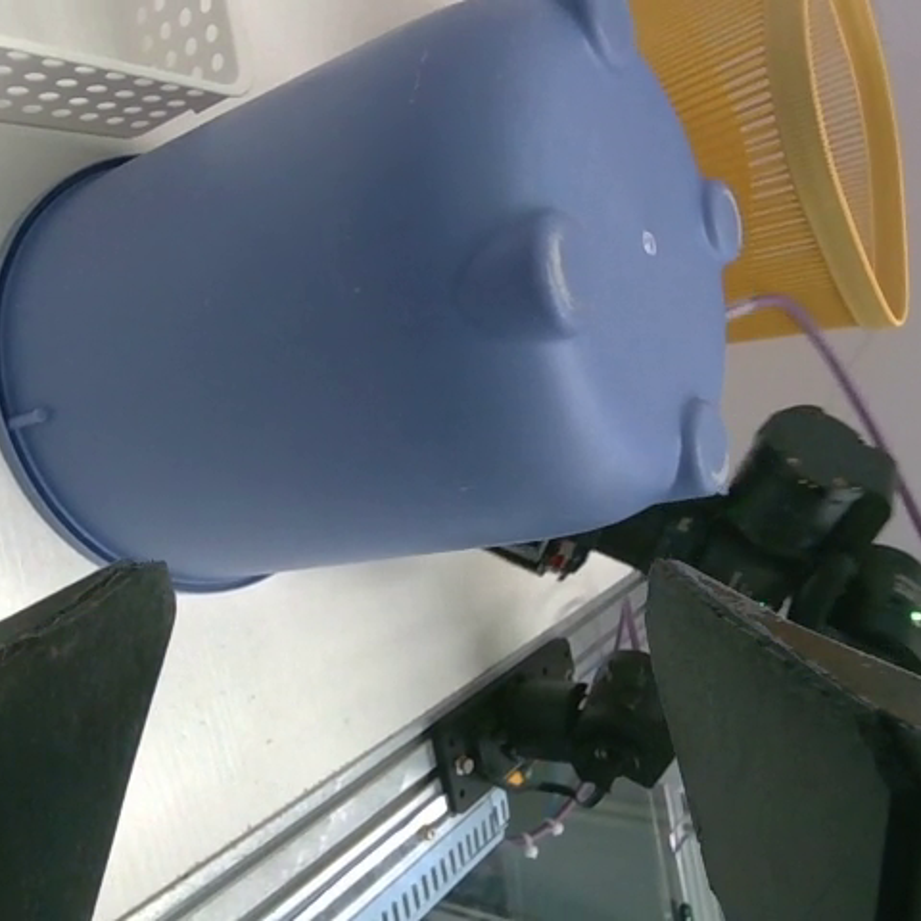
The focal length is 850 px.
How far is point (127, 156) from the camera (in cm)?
45.3
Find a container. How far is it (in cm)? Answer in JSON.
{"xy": [355, 334], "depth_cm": 27.2}
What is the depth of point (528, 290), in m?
0.237
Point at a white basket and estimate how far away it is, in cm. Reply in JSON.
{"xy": [73, 66], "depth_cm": 35.0}
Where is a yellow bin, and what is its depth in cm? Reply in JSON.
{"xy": [768, 66], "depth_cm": 42.9}
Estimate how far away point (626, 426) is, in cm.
27.2
